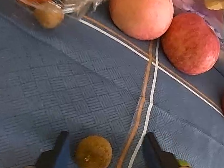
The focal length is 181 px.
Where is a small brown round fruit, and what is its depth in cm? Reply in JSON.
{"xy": [94, 157], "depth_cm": 11.1}
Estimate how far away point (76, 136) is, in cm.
12.8
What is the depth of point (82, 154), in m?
0.111
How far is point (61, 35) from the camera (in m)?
0.157
